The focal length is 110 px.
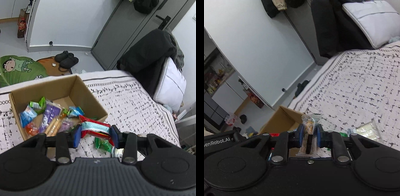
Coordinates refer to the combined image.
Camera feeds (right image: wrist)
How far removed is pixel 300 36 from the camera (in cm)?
141.8

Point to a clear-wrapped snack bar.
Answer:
[309,129]

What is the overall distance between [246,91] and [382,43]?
2.154m

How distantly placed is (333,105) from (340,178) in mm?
330

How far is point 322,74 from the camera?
50.6cm

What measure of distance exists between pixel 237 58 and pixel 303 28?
0.883 meters

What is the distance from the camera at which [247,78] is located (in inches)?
46.62

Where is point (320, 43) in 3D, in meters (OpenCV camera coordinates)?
(0.095, -0.303, 0.561)

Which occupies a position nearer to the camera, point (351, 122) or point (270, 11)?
point (351, 122)

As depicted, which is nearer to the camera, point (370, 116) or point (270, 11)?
point (370, 116)

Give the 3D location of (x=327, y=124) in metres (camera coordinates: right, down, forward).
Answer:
(0.076, 0.079, 0.328)

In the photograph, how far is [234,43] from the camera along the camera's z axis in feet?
3.237

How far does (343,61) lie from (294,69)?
3.555 feet

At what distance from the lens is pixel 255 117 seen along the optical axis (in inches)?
66.10

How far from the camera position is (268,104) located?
1476mm

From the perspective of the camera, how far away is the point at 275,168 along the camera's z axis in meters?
0.049

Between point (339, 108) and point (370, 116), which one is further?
point (339, 108)

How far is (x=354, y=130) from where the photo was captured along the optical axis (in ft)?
0.784
